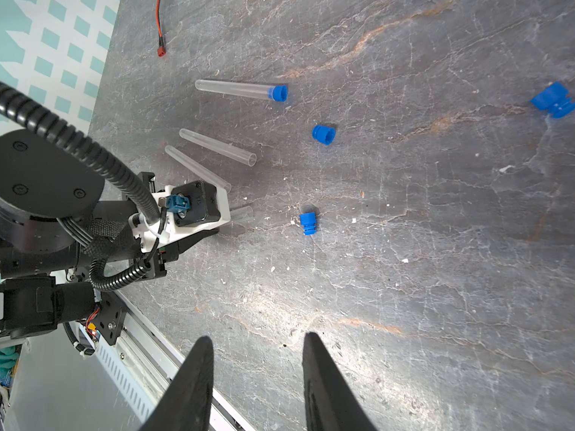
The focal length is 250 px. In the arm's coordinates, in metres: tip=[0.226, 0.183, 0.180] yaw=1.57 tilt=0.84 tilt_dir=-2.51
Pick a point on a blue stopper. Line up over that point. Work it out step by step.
Blue stopper: at (552, 100)
Where the gripper would land: (355, 301)
Gap right in the picture ~ 0.139 m
Gap up in the picture ~ 0.135 m
Picture right, in the arm's axes = (cos(yaw), sin(yaw)) = (cos(1.57), sin(1.57)) = (0.001, 1.000)
Picture up, in the arm's axes = (-sin(yaw), cos(yaw)) = (-1.000, 0.001)
Move = gap right * picture right + gap up * picture up = 0.139 * (0.001, 1.000) + 0.135 * (-1.000, 0.001) = (-0.135, 0.139) m
Target = tip + move = (0.226, 0.183) + (-0.135, 0.139) = (0.091, 0.322) m
Length of the move = sqrt((-0.135)**2 + 0.139**2) = 0.194 m
Lined up to begin with (within 0.02 m)? 0.194 >= 0.02, so no
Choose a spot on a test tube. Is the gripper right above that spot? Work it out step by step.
Test tube: at (258, 91)
Where the gripper would land: (355, 301)
Gap right in the picture ~ -0.102 m
Gap up in the picture ~ 0.233 m
Picture right, in the arm's axes = (cos(yaw), sin(yaw)) = (cos(1.57), sin(1.57)) = (0.001, 1.000)
Picture up, in the arm's axes = (-sin(yaw), cos(yaw)) = (-1.000, 0.001)
Move = gap right * picture right + gap up * picture up = -0.102 * (0.001, 1.000) + 0.233 * (-1.000, 0.001) = (-0.233, -0.102) m
Target = tip + move = (0.226, 0.183) + (-0.233, -0.102) = (-0.007, 0.081) m
Length of the move = sqrt((-0.233)**2 + (-0.102)**2) = 0.254 m
Lined up (within 0.02 m)? 0.254 >= 0.02, so no
